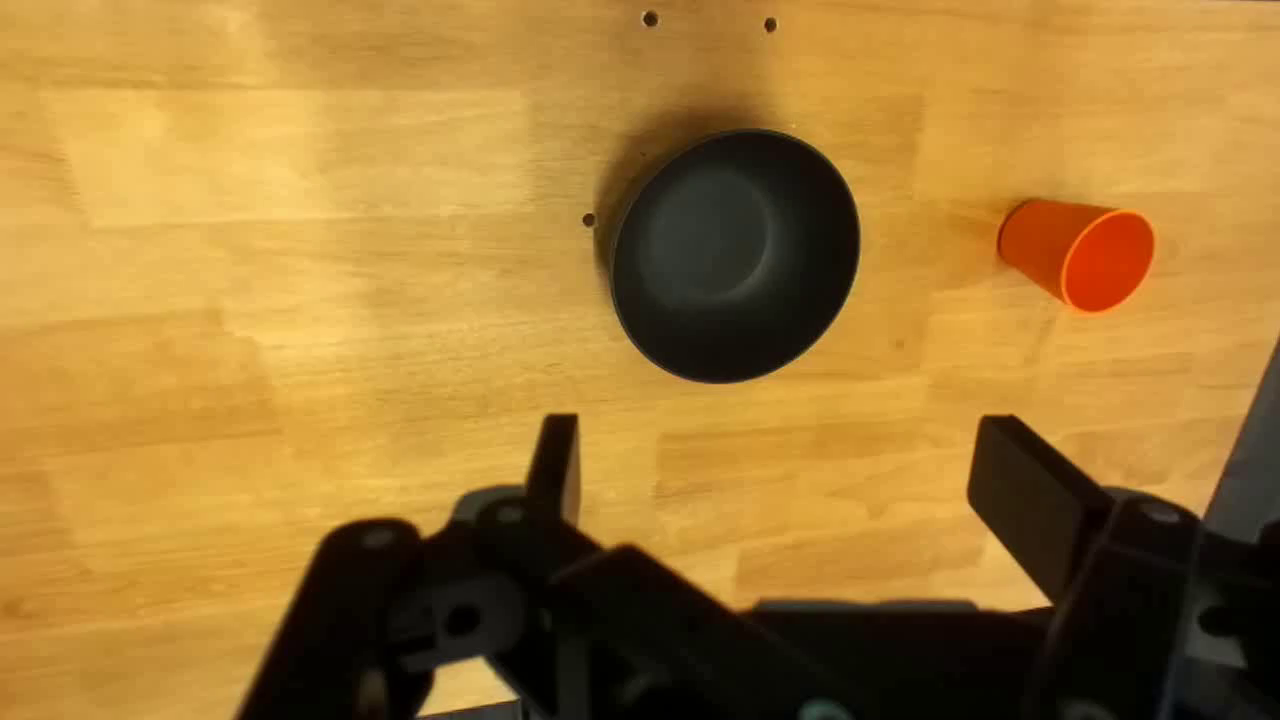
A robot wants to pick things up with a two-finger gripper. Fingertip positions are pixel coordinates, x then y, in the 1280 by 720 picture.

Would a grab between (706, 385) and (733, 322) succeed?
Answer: Yes

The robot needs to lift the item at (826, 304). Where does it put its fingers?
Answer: [[735, 237], [819, 142]]

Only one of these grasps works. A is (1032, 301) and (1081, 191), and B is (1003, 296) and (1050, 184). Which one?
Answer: A

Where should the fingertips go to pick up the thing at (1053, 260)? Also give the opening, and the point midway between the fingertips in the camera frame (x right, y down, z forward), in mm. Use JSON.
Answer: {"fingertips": [[1020, 285], [1097, 194]], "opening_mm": 84, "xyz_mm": [316, -93, 559]}

